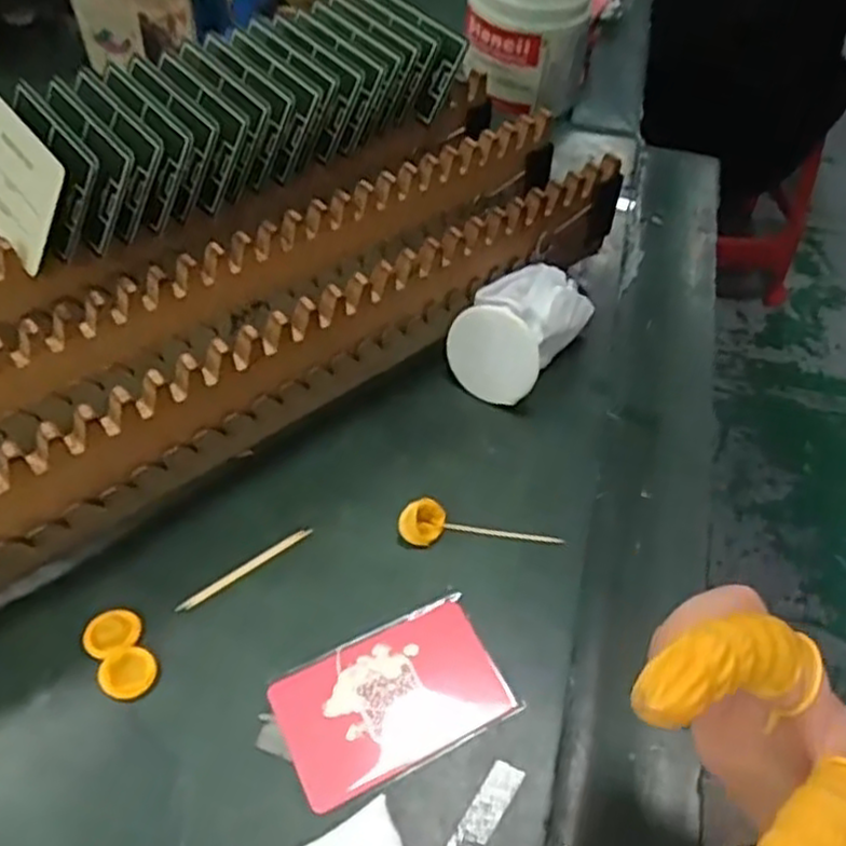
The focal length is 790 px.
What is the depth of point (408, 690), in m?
0.314
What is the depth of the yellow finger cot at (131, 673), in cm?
31.1
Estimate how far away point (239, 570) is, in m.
0.342
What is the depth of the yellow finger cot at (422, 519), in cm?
36.0
